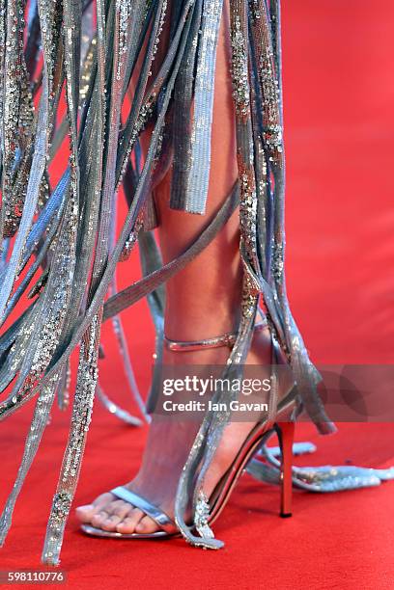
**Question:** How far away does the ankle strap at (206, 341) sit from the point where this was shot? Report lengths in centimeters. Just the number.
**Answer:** 144.7

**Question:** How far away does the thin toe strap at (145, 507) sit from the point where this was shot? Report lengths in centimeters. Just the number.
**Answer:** 141.0

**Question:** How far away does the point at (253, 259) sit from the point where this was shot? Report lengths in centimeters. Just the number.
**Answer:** 143.0

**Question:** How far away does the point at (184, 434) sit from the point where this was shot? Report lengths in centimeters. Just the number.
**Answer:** 145.1

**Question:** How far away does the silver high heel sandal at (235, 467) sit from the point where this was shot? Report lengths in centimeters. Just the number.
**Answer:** 143.3

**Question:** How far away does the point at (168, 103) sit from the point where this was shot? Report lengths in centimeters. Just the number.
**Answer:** 135.1

